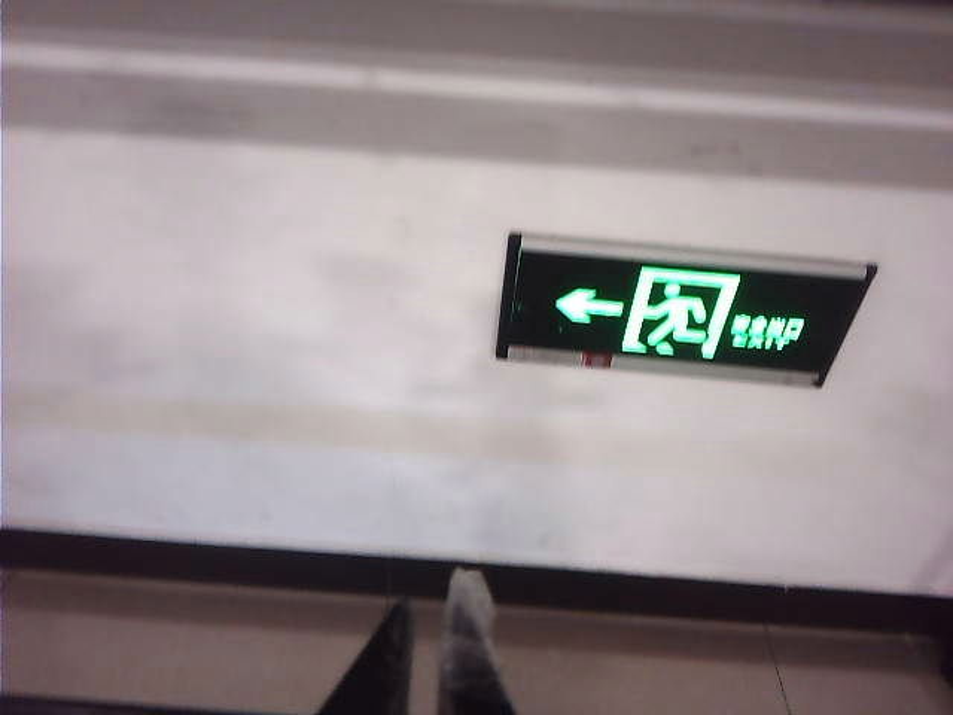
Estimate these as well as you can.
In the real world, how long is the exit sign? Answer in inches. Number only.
14.7
